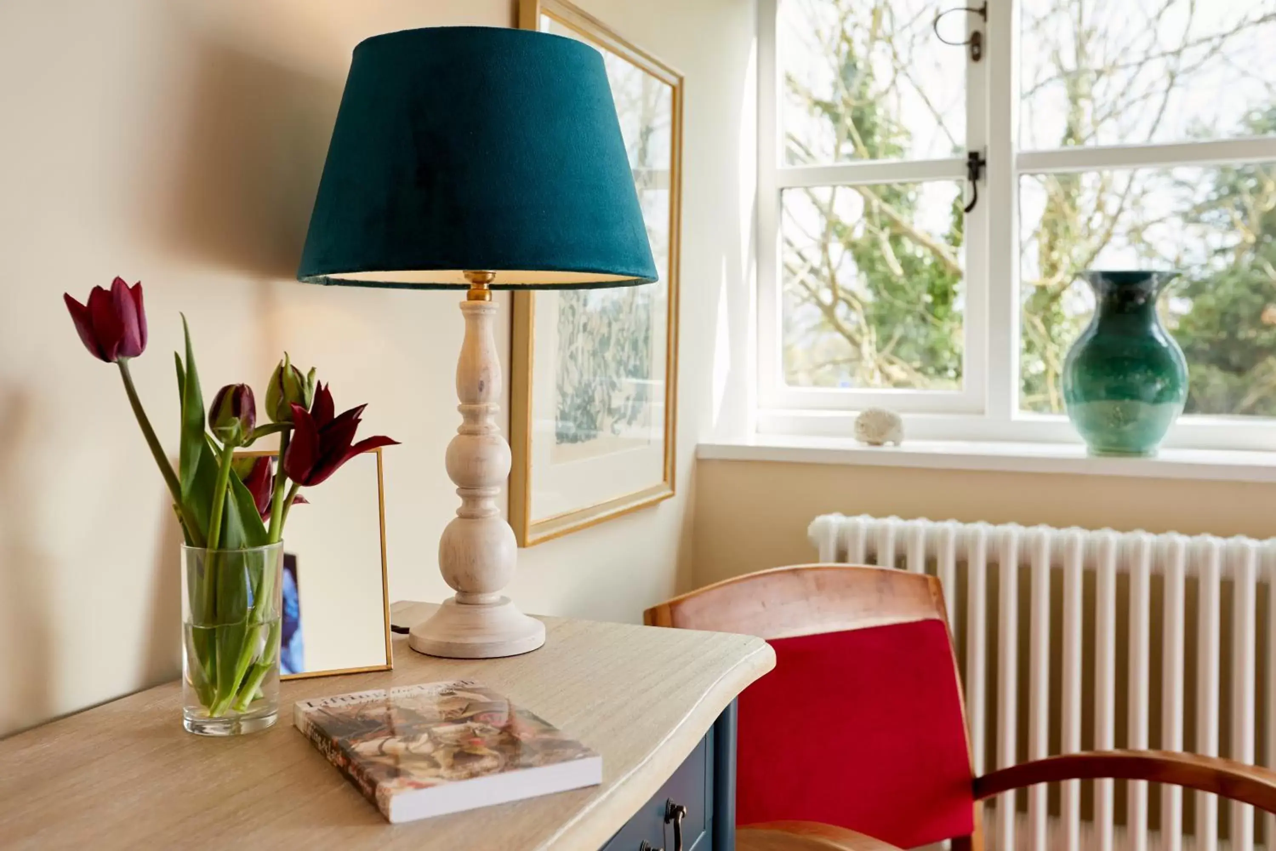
Prompt: What's the actual width across the table lamp? Tell me briefly.
Response: Something like 1.0 ft.

Prompt: What does the green ceramic vase at (1124, 368) measure across? Tell me briefly.
Response: Best guess: 0.7 ft.

Prompt: Which is the more distant of the paperback book and the white lamp base foot? Tell me briefly.
Response: The farther one is the white lamp base foot.

Prompt: How far into the scene is the green ceramic vase at (1124, 368), counting from the camera? Tell me briefly.
Response: About 8.8 ft from the camera.

Prompt: Let me know the length of the turned wooden lamp base at (477, 513). Tell me briefly.
Response: I make the turned wooden lamp base at (477, 513) about 1.3 ft.

Prompt: Which item takes up more length in the real world, the clear glass vase at (230, 639) or the paperback book? Tell me briefly.
Response: The paperback book, at its longest.

Prompt: Report the longest visible dimension of the table lamp. Tell me briefly.
Response: Estimated 1.9 ft.

